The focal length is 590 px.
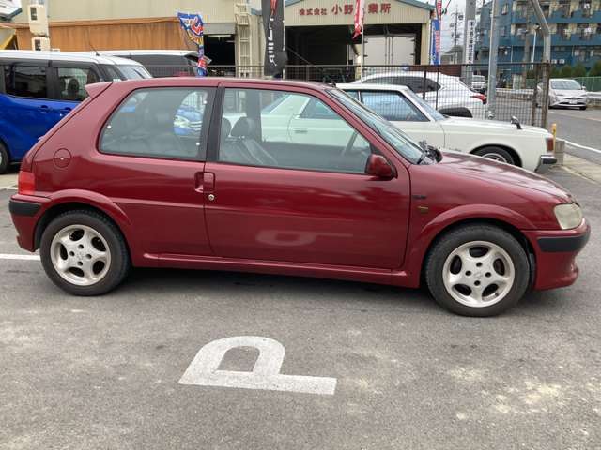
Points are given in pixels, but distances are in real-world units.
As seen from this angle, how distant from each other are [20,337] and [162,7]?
24.4m

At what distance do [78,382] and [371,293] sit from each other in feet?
7.23

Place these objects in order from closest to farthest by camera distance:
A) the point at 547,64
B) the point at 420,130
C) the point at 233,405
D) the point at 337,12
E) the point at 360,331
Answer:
the point at 233,405 → the point at 360,331 → the point at 420,130 → the point at 547,64 → the point at 337,12

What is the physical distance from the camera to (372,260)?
13.3ft

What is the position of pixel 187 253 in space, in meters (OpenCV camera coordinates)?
(-0.83, 0.21, 4.30)

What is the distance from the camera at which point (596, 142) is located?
1603cm

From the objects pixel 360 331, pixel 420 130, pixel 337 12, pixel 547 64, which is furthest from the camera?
pixel 337 12

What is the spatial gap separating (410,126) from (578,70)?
169 ft

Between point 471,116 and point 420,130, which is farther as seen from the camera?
point 471,116

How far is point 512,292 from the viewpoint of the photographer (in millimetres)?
3959

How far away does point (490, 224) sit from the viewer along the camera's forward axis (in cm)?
394

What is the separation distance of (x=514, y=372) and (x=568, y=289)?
5.31 feet

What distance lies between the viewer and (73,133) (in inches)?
169

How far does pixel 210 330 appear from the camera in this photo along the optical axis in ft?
12.6

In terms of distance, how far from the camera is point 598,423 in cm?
280

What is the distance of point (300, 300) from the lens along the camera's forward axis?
4.36m

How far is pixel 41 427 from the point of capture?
2.78m

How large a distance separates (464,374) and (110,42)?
2138 centimetres

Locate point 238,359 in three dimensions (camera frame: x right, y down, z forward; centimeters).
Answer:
(-36, 79, 344)

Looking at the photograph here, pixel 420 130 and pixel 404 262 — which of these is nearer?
pixel 404 262

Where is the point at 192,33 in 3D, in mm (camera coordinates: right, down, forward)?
(-3326, -5940, 18234)

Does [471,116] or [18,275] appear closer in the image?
[18,275]

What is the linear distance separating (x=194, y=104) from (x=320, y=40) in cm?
4050
